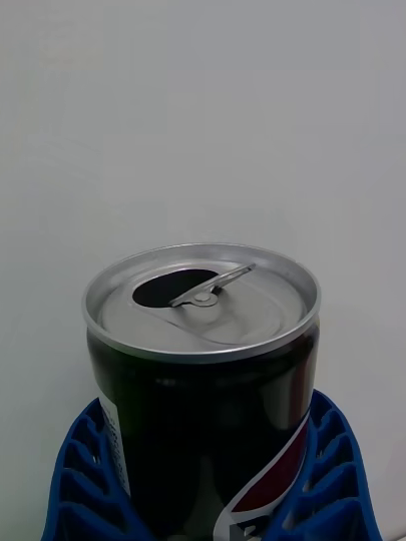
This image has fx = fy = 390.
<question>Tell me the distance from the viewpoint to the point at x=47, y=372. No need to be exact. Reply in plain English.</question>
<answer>Seen from the camera, the point at x=47, y=372 lies at a depth of 192 mm.</answer>
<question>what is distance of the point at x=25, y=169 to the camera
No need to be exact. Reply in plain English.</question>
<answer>The point at x=25, y=169 is at a depth of 155 mm.</answer>
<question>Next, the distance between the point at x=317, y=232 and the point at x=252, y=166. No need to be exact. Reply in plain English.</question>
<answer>The distance from the point at x=317, y=232 to the point at x=252, y=166 is 56 mm.</answer>
